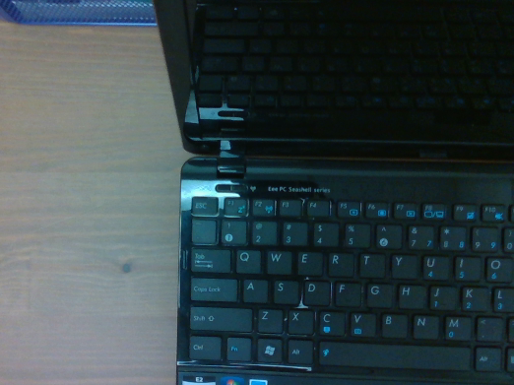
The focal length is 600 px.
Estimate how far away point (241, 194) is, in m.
0.338
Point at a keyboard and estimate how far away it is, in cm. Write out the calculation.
Position in the image: (348, 287)
Endpoints: (345, 373), (350, 165)
Apparent size = √((350 - 345)² + (373 - 165)²) = 208 px
Actual size ≈ 11.4 cm
Depth = focal length × actual size / apparent size = 600 × 11.4 / 208 = 32.9 cm
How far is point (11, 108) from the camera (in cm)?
38.0
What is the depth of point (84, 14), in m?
0.370
